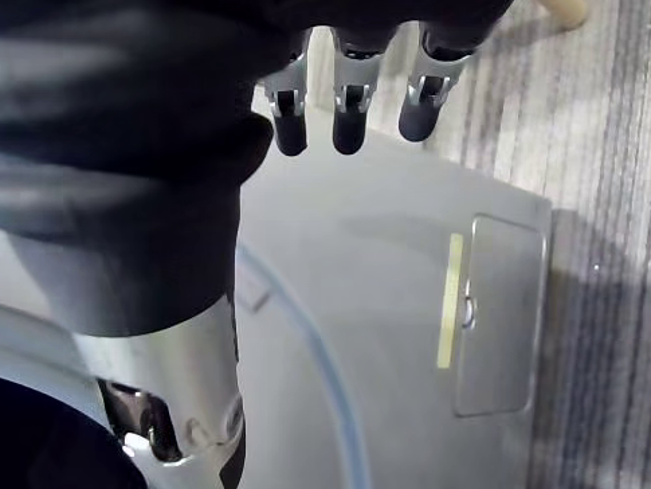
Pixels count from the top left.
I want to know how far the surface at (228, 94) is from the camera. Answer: I'd estimate 4.5 centimeters.
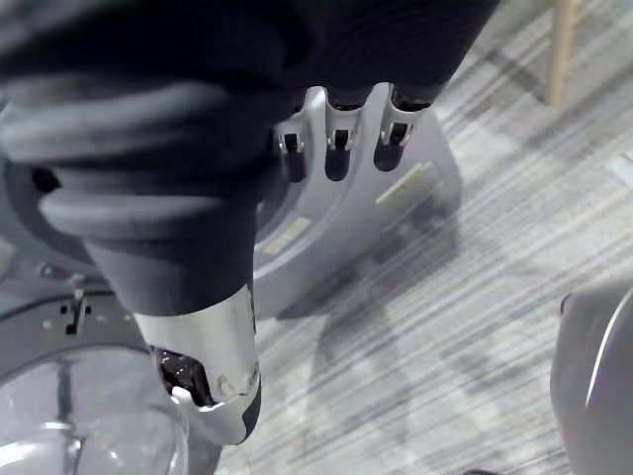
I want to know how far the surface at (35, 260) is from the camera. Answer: I'd estimate 31.2 centimeters.
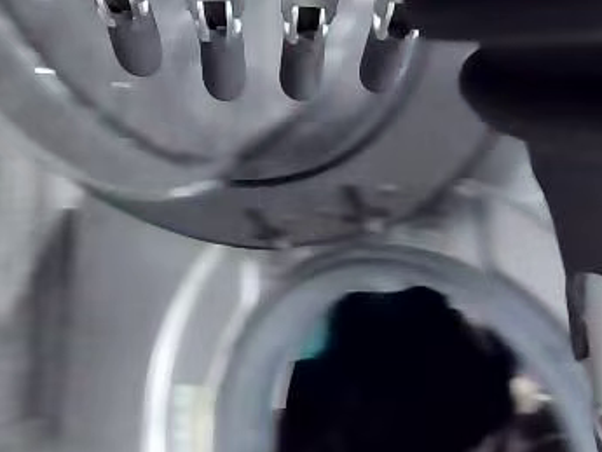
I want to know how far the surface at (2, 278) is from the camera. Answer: I'd estimate 64.7 centimeters.
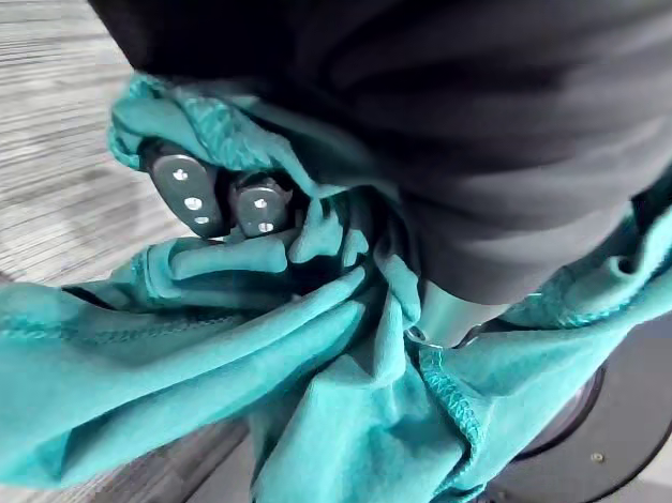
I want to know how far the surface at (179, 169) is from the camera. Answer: I'd estimate 8.5 centimeters.
